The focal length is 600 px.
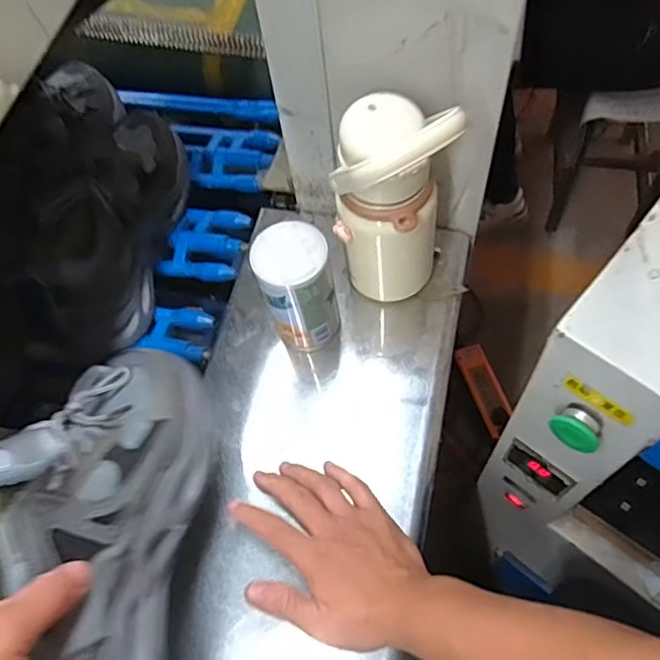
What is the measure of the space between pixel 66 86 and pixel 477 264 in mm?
970

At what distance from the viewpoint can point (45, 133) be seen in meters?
0.685

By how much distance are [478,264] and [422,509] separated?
0.993 metres

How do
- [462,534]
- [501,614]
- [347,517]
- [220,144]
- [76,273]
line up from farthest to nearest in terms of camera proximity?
[462,534]
[220,144]
[76,273]
[347,517]
[501,614]

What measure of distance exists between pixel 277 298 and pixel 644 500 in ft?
1.540

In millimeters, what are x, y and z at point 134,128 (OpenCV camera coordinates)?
(-224, -231, 708)

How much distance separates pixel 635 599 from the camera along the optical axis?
0.687m

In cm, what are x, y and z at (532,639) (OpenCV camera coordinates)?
(12.1, 18.4, 35.3)

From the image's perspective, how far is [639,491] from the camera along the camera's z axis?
65.7 centimetres

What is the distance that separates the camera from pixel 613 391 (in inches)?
16.42

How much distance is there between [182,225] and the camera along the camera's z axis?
0.722m

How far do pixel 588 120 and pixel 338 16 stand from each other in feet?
2.778

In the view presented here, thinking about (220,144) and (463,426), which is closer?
(220,144)

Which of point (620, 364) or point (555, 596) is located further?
point (555, 596)

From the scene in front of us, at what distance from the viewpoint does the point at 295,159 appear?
24.22 inches

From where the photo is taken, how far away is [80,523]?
0.370 meters

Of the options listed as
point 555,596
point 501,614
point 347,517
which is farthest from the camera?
point 555,596

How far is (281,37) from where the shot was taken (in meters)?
0.492

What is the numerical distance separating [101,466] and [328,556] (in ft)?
0.603

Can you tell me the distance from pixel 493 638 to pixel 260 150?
61.5cm

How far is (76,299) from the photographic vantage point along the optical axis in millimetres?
578

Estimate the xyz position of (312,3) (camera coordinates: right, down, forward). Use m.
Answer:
(-0.012, -0.245, 0.459)

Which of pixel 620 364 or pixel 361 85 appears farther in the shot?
pixel 361 85
